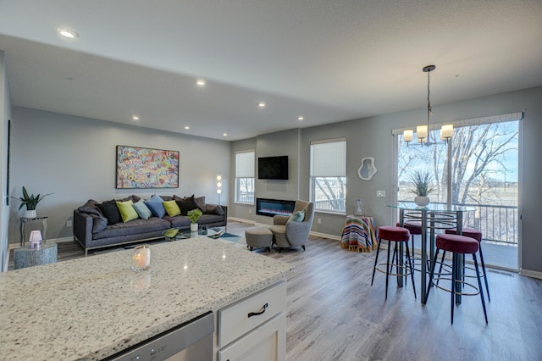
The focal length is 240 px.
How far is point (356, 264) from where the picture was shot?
3850 mm

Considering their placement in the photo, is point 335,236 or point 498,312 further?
point 335,236

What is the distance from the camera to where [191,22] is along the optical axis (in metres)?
2.12

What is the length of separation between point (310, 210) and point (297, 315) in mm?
2427

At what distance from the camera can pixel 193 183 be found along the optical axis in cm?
715

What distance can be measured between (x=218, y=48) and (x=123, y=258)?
2166mm

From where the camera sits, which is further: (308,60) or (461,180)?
(461,180)

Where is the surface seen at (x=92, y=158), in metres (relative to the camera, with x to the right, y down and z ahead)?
(-3.96, -0.50, 5.36)

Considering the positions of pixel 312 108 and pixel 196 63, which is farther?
pixel 312 108

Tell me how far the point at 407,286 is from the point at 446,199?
1.96m

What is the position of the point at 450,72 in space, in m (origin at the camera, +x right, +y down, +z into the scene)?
(2.22, -1.33, 2.98)

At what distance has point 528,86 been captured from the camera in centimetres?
341

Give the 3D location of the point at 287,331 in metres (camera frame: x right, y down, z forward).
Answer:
(0.15, 1.35, 2.15)

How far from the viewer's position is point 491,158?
3855 mm

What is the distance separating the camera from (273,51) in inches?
101

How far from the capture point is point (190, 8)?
6.38 ft

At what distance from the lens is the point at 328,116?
16.6ft

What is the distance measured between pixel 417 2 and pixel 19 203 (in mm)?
6717

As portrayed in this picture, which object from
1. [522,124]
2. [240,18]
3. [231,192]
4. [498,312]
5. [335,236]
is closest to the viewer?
[240,18]

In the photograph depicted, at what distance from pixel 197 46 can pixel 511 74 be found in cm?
381

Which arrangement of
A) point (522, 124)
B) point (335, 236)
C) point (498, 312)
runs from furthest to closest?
1. point (335, 236)
2. point (522, 124)
3. point (498, 312)

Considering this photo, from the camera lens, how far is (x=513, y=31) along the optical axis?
7.16 feet

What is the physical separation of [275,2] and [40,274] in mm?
2268
